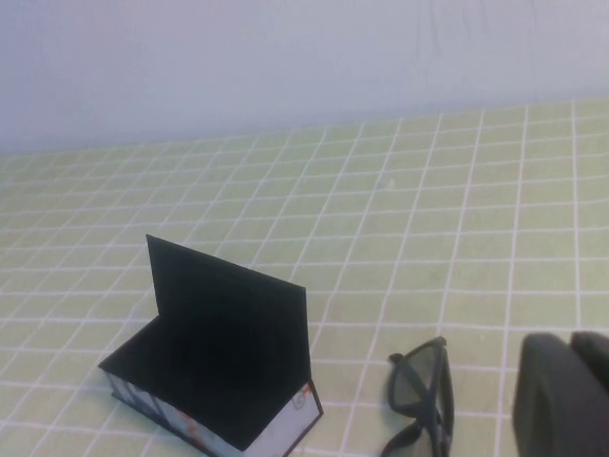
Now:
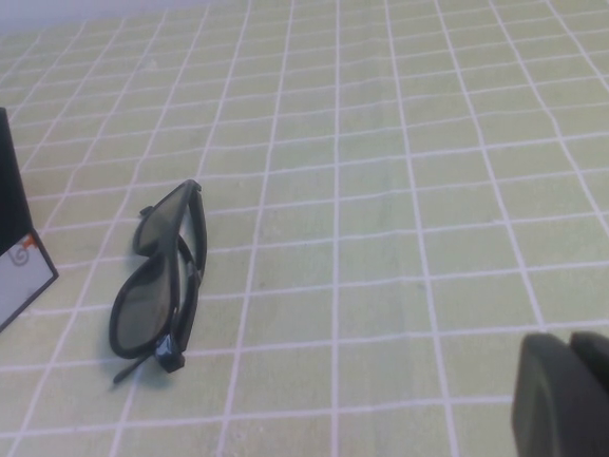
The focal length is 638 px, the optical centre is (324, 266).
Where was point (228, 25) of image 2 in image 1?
[461, 143]
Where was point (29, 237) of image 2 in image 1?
[307, 385]
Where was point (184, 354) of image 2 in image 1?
out of view
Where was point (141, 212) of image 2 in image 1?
[391, 358]
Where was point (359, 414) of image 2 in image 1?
out of view
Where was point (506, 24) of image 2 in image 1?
out of view
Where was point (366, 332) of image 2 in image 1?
out of view
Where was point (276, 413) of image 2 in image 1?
out of view
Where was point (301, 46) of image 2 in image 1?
[536, 176]
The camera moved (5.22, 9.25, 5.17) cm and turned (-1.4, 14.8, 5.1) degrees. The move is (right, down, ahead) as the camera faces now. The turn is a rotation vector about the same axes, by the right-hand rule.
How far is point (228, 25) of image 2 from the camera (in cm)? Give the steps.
Match in image 1: (461, 143)
Lens distortion: small
Corrected for the turn = (461, 143) rotated by (1.4, -14.8, -5.1) degrees = (283, 125)
Shift in y = 125 − 25 = 100 px
Pixels from centre = 125 − 266 = -141 px
Depth = (focal length × move down − pixels from centre × move ahead) / shift = (638 × 9.25 − (-141) × 5.17) / 100 = (5901.5 − (-728.97)) / 100 = 6630.47 / 100 = 66.3 cm
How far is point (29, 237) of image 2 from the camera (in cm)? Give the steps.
Match in image 1: (307, 385)
Lens distortion: small
Corrected for the turn = (307, 385) rotated by (1.4, -14.8, -5.1) degrees = (148, 382)
Shift in y = 382 − 237 = 145 px
Pixels from centre = 382 − 266 = 116 px
Depth = (focal length × move down − pixels from centre × move ahead) / shift = (638 × 9.25 − 116 × 5.17) / 145 = (5901.5 − 599.72) / 145 = 5301.78 / 145 = 36.6 cm
